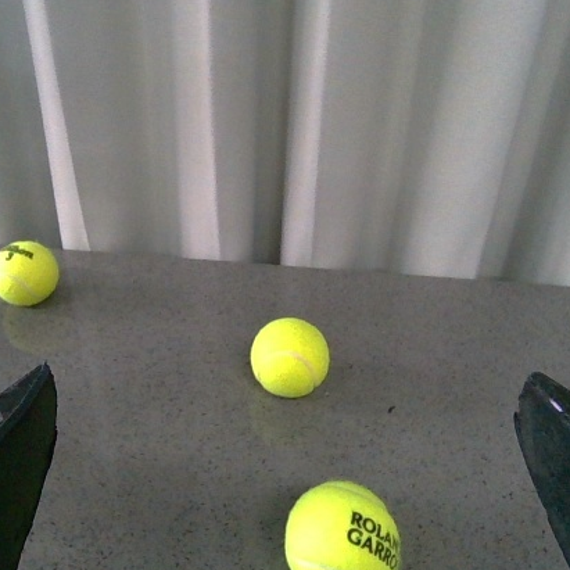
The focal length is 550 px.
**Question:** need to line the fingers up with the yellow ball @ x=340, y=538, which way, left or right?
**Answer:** Right.

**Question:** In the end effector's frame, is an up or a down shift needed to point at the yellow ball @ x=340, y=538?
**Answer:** Down.

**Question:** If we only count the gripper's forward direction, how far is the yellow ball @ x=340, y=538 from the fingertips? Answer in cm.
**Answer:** Approx. 10.9 cm.

